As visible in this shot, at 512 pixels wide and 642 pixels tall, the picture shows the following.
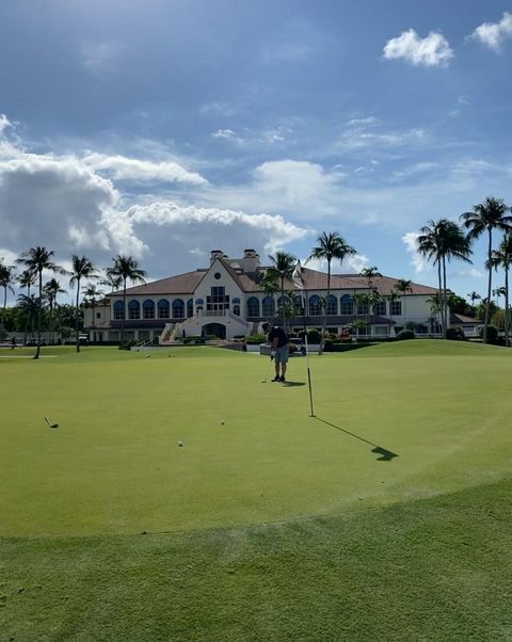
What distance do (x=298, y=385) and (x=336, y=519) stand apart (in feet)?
41.7

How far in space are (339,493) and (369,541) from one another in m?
1.18

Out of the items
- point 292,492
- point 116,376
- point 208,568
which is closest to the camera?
point 208,568

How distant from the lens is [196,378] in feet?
71.9

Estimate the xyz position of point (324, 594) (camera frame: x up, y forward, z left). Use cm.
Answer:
(-185, 391, -47)

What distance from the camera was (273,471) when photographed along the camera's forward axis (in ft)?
21.9

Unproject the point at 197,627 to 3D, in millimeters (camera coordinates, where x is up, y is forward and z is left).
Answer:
(-1896, 3570, 359)

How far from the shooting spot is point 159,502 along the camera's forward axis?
221 inches

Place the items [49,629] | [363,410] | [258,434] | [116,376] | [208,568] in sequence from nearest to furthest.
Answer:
1. [49,629]
2. [208,568]
3. [258,434]
4. [363,410]
5. [116,376]

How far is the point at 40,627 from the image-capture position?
357 centimetres

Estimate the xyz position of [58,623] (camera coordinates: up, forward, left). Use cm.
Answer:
(-189, 361, 124)

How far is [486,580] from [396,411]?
24.4 feet

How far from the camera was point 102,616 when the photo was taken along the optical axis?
12.0 ft

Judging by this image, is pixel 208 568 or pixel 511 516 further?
pixel 511 516

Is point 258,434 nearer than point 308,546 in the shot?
No

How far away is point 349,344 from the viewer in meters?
61.3

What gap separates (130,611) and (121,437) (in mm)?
5654

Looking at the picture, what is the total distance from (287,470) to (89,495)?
2218mm

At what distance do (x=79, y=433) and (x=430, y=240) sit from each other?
65096 millimetres

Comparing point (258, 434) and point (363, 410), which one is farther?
point (363, 410)

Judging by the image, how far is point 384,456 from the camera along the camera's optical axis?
24.1 ft

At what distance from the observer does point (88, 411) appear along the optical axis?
41.4 ft

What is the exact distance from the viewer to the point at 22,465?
7273 mm
